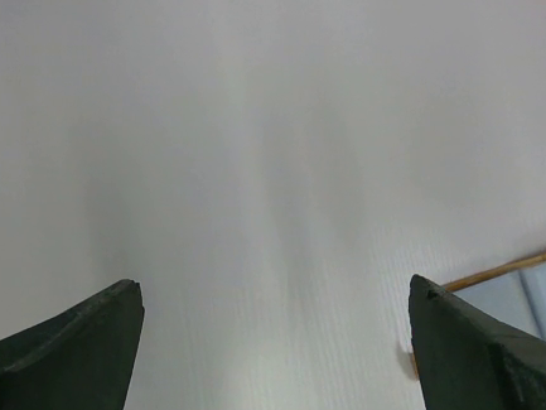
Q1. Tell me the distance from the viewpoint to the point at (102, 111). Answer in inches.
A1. 14

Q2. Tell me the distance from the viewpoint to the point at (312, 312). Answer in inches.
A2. 14

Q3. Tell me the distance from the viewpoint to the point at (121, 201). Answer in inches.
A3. 14

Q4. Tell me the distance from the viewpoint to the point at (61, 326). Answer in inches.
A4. 4

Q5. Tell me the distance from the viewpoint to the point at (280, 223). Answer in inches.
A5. 14

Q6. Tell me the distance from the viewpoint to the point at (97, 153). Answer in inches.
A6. 14

